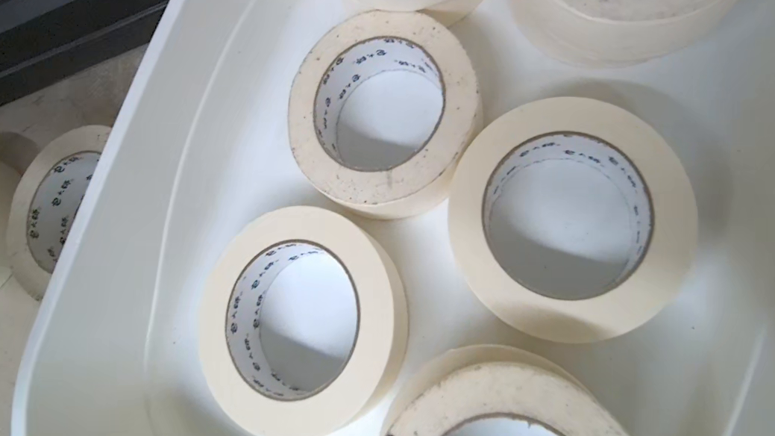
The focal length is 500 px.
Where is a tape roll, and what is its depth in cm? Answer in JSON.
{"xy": [380, 43], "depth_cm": 30.9}
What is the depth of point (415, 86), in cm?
33.0
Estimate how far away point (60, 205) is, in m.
0.371
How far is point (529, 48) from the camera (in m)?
0.315
